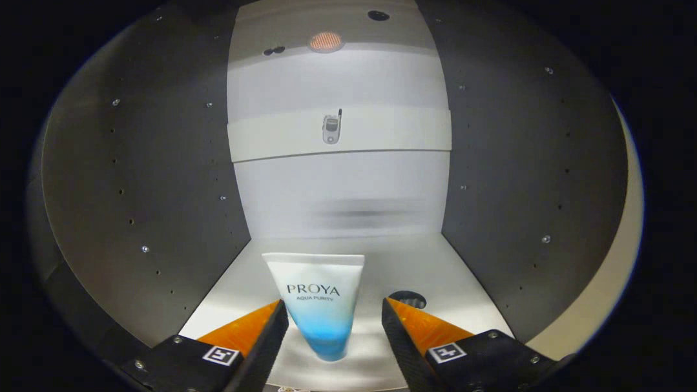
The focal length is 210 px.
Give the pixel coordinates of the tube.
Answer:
(320, 303)

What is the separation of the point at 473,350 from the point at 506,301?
137 mm

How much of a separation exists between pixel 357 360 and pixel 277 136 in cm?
32.3

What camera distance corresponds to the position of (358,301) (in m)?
0.198

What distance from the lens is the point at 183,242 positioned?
179mm

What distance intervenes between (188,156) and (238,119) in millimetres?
116

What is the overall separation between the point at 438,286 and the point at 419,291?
0.025m

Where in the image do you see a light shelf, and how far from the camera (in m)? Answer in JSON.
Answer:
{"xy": [338, 139], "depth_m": 0.289}

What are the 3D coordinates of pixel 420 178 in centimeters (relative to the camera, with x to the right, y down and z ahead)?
(10.7, -3.1, 30.4)

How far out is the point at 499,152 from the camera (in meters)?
0.170

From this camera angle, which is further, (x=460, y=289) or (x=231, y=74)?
(x=231, y=74)

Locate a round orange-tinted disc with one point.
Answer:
(325, 41)

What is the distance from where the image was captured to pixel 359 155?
11.64 inches

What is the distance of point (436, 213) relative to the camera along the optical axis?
321 millimetres

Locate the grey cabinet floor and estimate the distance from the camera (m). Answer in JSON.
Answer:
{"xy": [422, 264], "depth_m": 0.253}

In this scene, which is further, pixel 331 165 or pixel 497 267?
pixel 331 165

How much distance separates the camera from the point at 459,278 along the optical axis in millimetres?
216

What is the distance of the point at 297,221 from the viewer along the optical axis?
32.8 cm

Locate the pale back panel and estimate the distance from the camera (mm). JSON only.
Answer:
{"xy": [338, 186], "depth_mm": 310}

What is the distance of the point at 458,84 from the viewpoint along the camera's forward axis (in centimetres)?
21.9

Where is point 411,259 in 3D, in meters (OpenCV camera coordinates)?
(0.087, 0.097, 0.268)

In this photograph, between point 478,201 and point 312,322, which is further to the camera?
point 478,201
